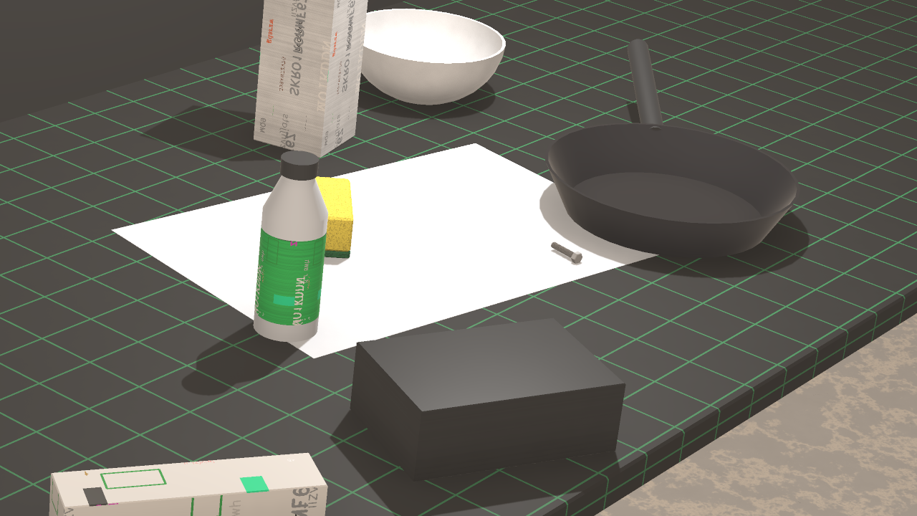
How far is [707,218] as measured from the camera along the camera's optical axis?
86.58 inches

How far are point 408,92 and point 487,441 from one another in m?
0.724

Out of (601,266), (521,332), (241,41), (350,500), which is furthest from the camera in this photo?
(241,41)

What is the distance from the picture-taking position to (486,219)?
2.150m

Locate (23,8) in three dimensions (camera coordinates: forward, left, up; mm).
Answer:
(2356, 437, 251)

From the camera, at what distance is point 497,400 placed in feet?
5.589

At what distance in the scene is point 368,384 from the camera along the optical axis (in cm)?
175.3

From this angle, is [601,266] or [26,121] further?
[26,121]

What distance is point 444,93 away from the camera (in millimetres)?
2368

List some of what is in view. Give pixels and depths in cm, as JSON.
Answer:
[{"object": "bottle", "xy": [291, 252], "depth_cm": 184.8}, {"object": "pan", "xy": [668, 181], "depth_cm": 227.2}]

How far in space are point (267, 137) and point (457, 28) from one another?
0.315 m

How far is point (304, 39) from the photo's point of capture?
2.204 meters

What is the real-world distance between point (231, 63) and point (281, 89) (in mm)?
235

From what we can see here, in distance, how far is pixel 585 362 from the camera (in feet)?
5.824

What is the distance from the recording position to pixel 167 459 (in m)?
1.691

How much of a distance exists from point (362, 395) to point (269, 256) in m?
0.159

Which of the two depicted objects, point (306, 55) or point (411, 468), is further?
point (306, 55)

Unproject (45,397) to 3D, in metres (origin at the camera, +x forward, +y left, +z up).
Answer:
(1.755, 0.310, -0.105)
